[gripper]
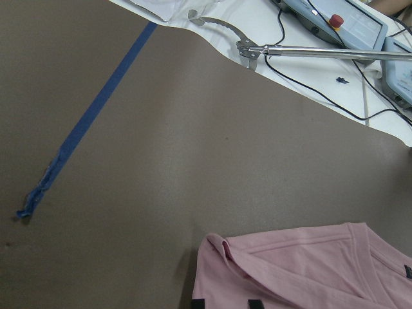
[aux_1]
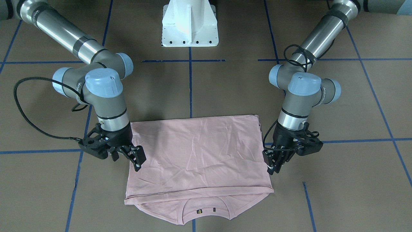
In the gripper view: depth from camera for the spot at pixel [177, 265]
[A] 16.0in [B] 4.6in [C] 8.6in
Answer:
[C] 8.6in
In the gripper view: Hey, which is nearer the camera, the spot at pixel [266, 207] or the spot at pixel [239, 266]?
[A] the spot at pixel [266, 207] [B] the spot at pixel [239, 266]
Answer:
[B] the spot at pixel [239, 266]
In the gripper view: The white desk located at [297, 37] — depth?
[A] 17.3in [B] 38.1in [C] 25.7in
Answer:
[C] 25.7in
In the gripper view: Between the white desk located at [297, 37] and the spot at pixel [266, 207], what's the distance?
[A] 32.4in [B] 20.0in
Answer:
[B] 20.0in
